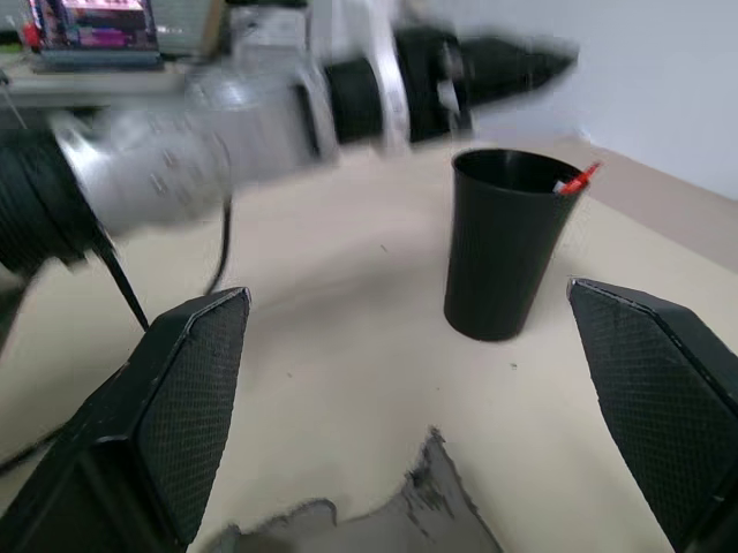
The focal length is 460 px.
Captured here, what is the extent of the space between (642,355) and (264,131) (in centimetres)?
17.1

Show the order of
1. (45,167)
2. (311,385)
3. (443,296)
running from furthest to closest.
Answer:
(443,296)
(311,385)
(45,167)

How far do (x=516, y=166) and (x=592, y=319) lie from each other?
0.242m

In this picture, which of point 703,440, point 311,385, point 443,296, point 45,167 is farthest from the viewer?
point 443,296

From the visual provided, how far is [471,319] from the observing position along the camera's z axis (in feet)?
1.009

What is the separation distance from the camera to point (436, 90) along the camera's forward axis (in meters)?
0.210

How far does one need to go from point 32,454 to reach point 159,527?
221 mm

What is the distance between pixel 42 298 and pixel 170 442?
34.6cm

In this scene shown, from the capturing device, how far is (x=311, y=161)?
216mm

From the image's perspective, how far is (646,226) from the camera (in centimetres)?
48.1

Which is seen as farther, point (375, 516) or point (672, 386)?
point (375, 516)

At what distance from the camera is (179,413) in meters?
0.066

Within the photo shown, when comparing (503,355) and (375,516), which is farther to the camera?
(503,355)

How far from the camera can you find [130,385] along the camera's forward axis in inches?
2.43

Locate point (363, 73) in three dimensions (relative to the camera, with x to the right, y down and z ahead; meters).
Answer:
(0.000, -0.091, 0.204)

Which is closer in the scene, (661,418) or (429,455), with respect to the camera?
(661,418)

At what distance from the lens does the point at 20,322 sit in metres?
0.317

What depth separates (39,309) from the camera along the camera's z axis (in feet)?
1.073

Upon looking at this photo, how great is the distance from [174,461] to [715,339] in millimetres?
82

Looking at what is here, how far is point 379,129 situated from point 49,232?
5.83 inches

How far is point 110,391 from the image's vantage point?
0.061 metres

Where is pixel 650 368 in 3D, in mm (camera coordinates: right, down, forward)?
(47, 15, 73)

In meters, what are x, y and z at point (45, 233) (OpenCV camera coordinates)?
(-0.127, -0.017, 0.181)
